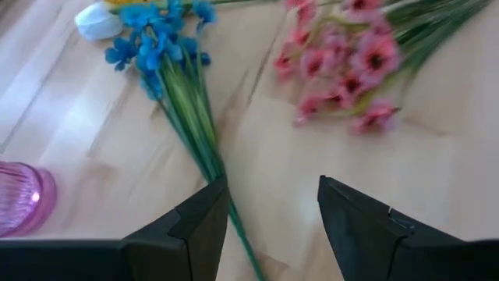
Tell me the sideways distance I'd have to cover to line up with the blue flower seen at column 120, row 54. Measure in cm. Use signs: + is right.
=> -14.0
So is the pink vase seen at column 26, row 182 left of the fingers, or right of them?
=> left
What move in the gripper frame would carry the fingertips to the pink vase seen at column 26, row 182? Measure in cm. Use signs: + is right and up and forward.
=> -20.0, -4.8, 8.9
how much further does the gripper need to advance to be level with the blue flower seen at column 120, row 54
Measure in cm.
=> 16.6
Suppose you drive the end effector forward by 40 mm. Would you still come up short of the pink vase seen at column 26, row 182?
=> Yep.
